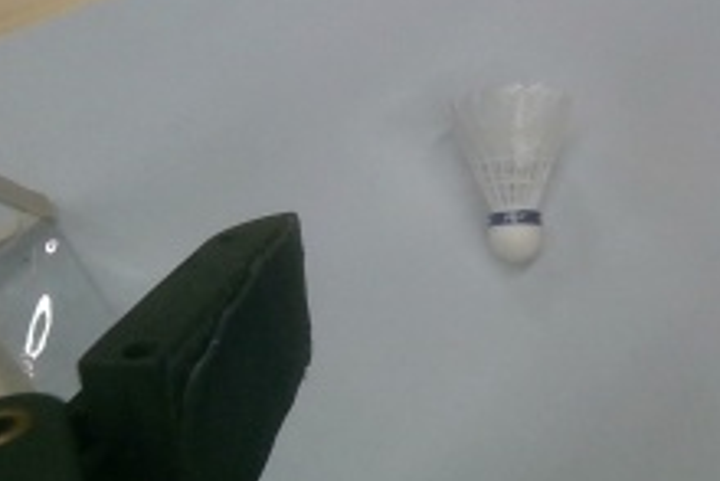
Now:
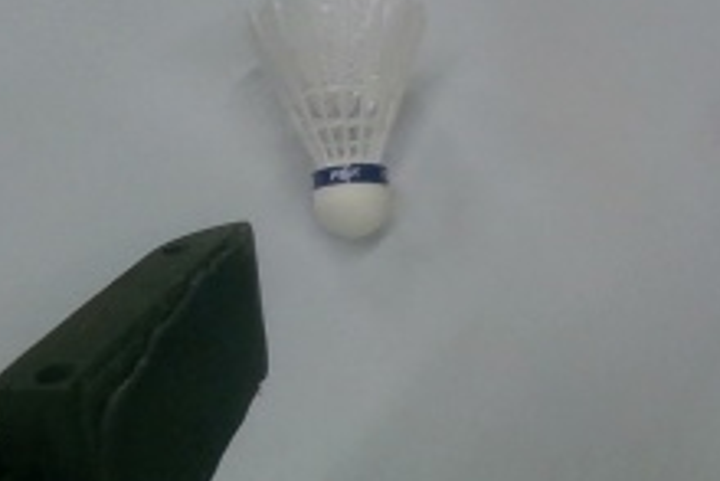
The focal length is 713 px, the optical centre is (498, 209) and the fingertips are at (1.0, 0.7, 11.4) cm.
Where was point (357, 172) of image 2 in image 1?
[523, 216]
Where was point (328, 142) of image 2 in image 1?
[503, 193]
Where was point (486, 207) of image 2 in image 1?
[608, 245]
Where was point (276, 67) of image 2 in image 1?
[469, 140]
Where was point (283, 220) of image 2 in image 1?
[464, 248]
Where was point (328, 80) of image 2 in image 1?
[505, 151]
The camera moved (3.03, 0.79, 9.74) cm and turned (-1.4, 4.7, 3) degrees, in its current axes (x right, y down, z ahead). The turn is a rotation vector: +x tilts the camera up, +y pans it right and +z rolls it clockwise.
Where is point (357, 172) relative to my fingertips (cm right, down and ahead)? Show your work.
In image 1: (523, 216)
Lens distortion: small
With the camera's turn undone = (523, 216) rotated by (1.4, -4.7, -3) degrees = (464, 199)
Disparity in x = 464 - 357 = 107 px
Pixels from centre = 464 - 498 = -34 px
Depth = (focal length · move right - pixels from centre · move ahead) / disparity = (713 · 3.03 - (-34) · 9.74) / 107 = (2160.39 - (-331.16)) / 107 = 2491.55 / 107 = 23.3 cm
Right of the camera = (x - centre x) · depth / focal length = (357 - 498) · 23.3 / 713 = -4.6 cm
Down from the camera = (y - centre y) · depth / focal length = (172 - 209) · 23.3 / 713 = -1.2 cm
From the fingertips = (right, down, depth) - fingertips = (-4.6, -1.2, 23.3) - (1.0, 0.7, 11.4) = (-5.6, -1.9, 11.9) cm
If I closed now, would that point be between the fingertips? no
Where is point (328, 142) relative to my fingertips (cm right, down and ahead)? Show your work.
In image 1: (503, 193)
Lens distortion: small
With the camera's turn undone = (503, 193) rotated by (1.4, -4.7, -3) degrees = (443, 177)
Disparity in x = 443 - 328 = 115 px
Pixels from centre = 443 - 498 = -55 px
Depth = (focal length · move right - pixels from centre · move ahead) / disparity = (713 · 3.03 - (-55) · 9.74) / 115 = (2160.39 - (-535.7)) / 115 = 2696.09 / 115 = 23.4 cm
Right of the camera = (x - centre x) · depth / focal length = (328 - 498) · 23.4 / 713 = -5.6 cm
Down from the camera = (y - centre y) · depth / focal length = (142 - 209) · 23.4 / 713 = -2.2 cm
From the fingertips = (right, down, depth) - fingertips = (-5.6, -2.2, 23.4) - (1.0, 0.7, 11.4) = (-6.6, -2.9, 12.0) cm
If I closed now, would that point be between the fingertips? no
